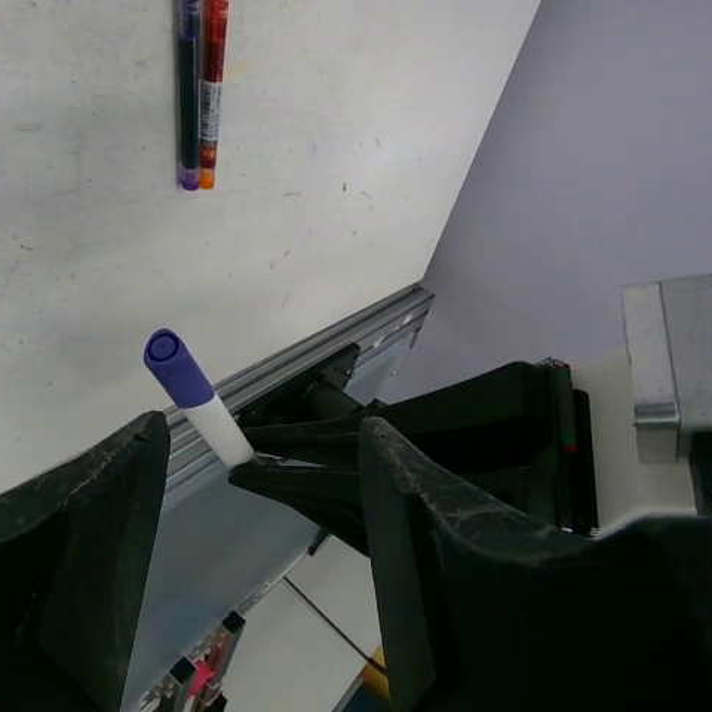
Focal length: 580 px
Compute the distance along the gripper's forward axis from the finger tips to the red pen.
206 mm

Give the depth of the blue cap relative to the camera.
163 mm

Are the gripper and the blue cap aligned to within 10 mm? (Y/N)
N

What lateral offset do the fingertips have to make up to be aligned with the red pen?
29 mm to the left

